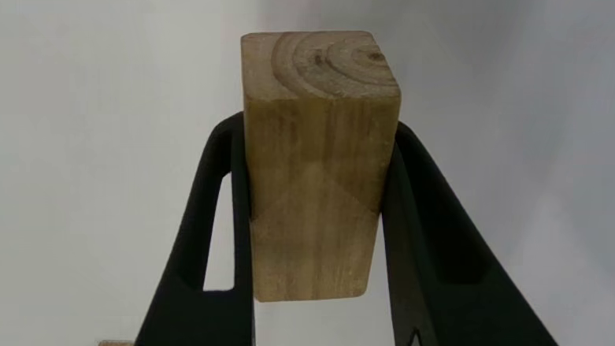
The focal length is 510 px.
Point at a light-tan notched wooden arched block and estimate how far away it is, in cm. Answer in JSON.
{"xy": [319, 162], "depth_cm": 10.3}
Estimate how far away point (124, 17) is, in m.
0.18
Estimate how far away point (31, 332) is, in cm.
28.0
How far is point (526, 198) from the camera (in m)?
0.20
